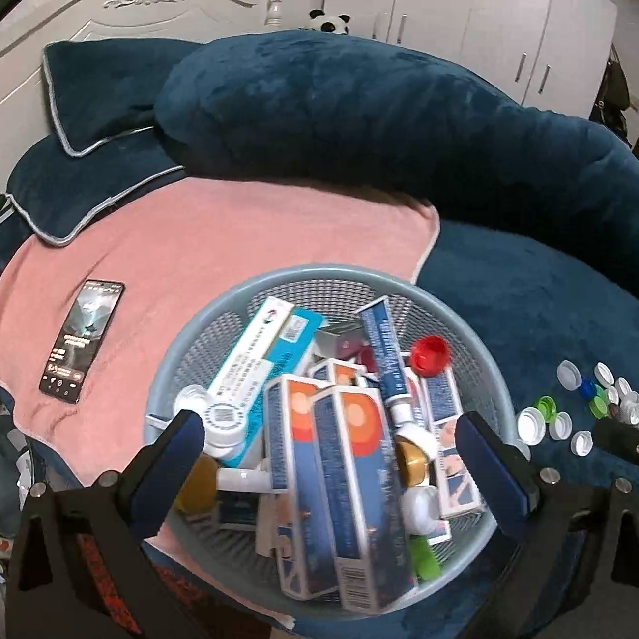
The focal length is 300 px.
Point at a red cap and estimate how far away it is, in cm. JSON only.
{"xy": [430, 354], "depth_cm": 21.5}
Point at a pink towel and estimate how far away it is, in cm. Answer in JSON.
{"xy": [216, 246], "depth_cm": 36.9}
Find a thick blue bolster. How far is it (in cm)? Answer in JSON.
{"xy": [383, 123], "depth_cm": 39.4}
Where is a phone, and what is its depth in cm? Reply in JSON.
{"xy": [83, 339], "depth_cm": 25.3}
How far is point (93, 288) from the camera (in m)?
0.290
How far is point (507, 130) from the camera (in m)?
0.349
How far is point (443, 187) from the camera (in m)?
0.460
